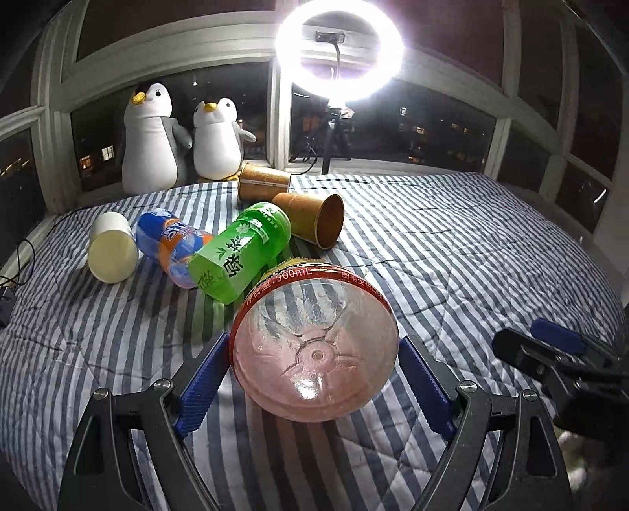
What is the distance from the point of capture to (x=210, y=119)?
1.426 ft

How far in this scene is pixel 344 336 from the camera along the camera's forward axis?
4.30 inches

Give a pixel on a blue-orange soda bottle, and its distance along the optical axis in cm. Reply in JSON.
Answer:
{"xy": [173, 244], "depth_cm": 21.2}

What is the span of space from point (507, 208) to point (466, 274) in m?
0.404

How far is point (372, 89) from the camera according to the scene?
0.429 m

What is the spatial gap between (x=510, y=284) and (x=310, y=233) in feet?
1.038

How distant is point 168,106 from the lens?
1.262ft

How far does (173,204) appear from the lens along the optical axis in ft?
1.335

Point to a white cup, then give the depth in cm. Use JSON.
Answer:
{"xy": [112, 250], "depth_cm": 22.0}

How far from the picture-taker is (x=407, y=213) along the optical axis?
16.95 inches

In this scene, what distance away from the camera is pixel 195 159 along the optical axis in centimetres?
48.9

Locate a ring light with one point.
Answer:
[338,47]

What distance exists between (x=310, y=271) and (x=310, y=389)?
0.057 m

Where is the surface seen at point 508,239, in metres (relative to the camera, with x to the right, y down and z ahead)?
(0.407, -0.060, 0.387)

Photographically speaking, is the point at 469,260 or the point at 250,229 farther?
the point at 469,260

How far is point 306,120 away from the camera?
57.5cm

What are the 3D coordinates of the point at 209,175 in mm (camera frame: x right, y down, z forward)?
(-257, -225, 515)

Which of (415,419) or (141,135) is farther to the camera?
(141,135)

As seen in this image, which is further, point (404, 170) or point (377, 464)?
point (404, 170)

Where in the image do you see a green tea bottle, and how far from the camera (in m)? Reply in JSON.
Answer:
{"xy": [240, 252], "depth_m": 0.219}

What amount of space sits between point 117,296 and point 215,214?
0.717ft
